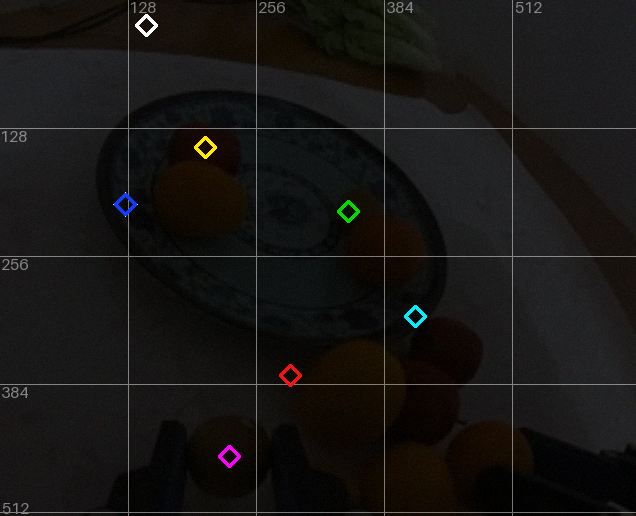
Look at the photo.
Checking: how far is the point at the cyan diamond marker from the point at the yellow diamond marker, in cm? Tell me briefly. ~11.8 cm
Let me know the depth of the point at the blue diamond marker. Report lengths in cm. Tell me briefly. Roughly 17.4 cm.
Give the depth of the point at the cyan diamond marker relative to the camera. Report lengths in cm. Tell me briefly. 19.0 cm, roughly.
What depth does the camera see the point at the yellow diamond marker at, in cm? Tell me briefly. Close to 19.1 cm.
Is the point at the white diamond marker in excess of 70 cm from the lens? no
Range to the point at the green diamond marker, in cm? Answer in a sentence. That's 21.9 cm.
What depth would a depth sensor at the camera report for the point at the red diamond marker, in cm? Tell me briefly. 16.6 cm from the camera.
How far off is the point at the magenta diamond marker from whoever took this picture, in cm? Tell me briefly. 10.2 cm.
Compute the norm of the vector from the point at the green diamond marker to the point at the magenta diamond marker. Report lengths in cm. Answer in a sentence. I get 14.2 cm.
